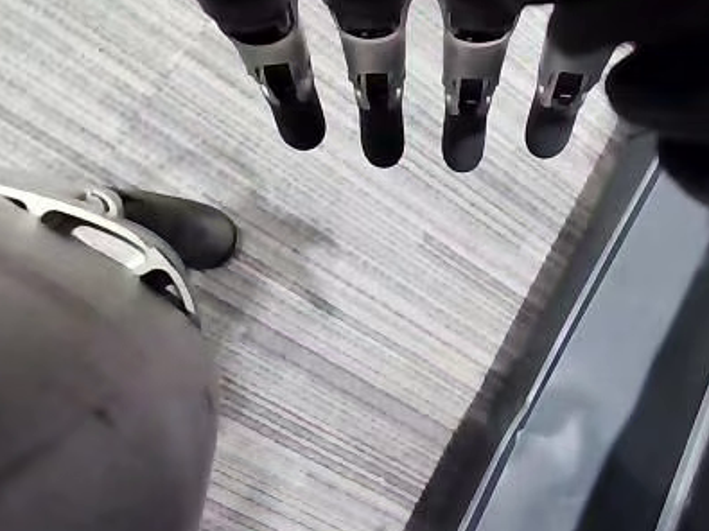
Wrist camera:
Is the point at <618, 302> in front of the point at <241, 94>, as seen from the camera?
A) No
B) Yes
Answer: B) Yes
Is the point at <428, 302> or the point at <641, 241> the nearer one?
A) the point at <428, 302>
B) the point at <641, 241>
Answer: B) the point at <641, 241>
Is the point at <666, 239> less than 0.7 metres away from where the picture was taken?
A) Yes
B) No
Answer: A) Yes
What's the as-the-crow-flies distance from the point at <428, 302> to the point at <618, 302>?
A) 0.204 metres
B) 0.059 metres
C) 0.110 metres
Answer: A) 0.204 metres
